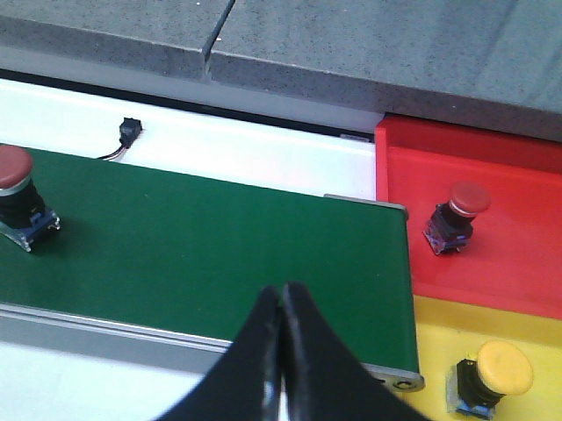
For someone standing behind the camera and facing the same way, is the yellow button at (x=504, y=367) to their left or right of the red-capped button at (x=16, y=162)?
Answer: Right
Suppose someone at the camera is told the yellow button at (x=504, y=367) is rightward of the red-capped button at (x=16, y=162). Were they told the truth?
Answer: Yes
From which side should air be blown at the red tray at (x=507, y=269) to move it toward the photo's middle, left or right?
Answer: Right
